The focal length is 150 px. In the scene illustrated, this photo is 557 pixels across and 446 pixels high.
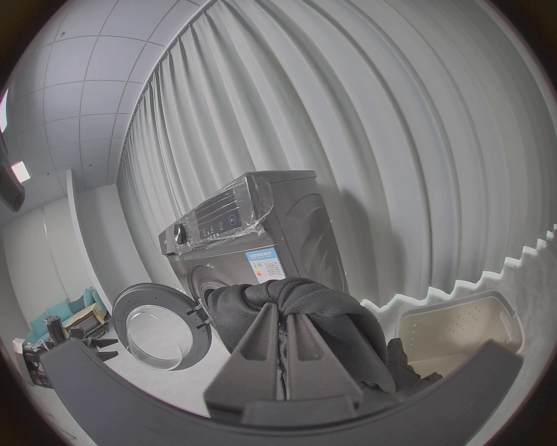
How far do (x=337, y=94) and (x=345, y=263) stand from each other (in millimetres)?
846

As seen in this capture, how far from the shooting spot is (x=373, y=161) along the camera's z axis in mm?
607

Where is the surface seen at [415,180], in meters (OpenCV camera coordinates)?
(0.577, -0.177, 0.490)

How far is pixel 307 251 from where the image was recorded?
13.10 inches

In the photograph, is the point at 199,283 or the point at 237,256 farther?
the point at 199,283

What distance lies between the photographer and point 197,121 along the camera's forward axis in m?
0.898

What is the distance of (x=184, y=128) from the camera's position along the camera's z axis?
3.231ft

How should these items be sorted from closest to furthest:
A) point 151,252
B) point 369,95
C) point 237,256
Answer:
point 237,256, point 369,95, point 151,252

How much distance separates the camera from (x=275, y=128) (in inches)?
29.58

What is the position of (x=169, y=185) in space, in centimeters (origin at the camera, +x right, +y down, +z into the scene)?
(-110.1, -36.5, 129.0)

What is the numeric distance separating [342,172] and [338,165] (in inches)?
1.53

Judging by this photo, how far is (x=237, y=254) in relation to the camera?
0.964ft

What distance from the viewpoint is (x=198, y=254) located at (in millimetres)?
375

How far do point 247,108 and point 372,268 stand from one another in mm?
1102

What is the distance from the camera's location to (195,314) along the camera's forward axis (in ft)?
1.659

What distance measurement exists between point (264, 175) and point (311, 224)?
19.2 centimetres

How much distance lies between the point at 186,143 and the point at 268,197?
3.904 ft

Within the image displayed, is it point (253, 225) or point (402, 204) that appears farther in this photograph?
point (402, 204)

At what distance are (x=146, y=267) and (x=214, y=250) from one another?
4188mm

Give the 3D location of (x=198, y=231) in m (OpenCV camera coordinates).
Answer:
(-0.193, 0.023, 0.335)

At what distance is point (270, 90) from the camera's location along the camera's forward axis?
2.024 ft

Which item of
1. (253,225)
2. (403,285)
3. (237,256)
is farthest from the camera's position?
(403,285)

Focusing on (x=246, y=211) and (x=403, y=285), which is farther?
(x=403, y=285)
